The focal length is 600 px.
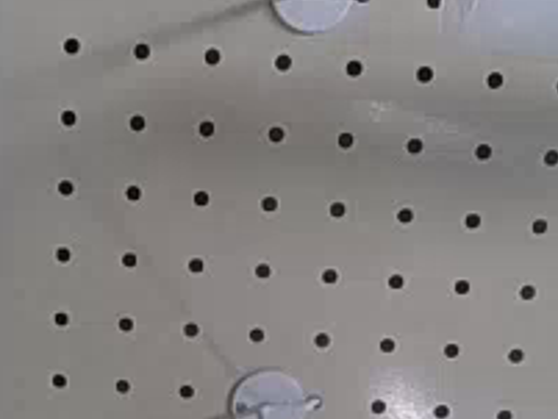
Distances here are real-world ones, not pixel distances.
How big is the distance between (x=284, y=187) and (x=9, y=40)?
0.418 feet

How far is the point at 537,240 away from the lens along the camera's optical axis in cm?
26.8

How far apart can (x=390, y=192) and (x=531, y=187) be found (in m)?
0.06

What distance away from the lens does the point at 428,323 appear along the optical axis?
26.8cm

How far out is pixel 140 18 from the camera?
0.24 m

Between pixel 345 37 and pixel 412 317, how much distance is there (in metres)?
0.12

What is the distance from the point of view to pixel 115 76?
245mm

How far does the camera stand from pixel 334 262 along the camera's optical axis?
0.26 metres

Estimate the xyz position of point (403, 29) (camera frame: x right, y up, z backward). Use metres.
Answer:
(0.049, 0.071, -0.254)

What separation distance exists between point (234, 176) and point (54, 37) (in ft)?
0.30

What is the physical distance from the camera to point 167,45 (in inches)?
9.68

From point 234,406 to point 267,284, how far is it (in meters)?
0.06

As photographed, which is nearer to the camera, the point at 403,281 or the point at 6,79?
the point at 6,79

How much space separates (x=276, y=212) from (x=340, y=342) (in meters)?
0.06

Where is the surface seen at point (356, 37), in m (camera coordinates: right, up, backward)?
(0.030, 0.068, -0.253)

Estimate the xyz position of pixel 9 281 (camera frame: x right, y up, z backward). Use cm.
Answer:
(-11.7, -3.1, -24.9)

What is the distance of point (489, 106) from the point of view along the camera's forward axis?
261 mm

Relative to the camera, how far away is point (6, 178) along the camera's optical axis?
0.803 feet

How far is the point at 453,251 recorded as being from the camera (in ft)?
0.87
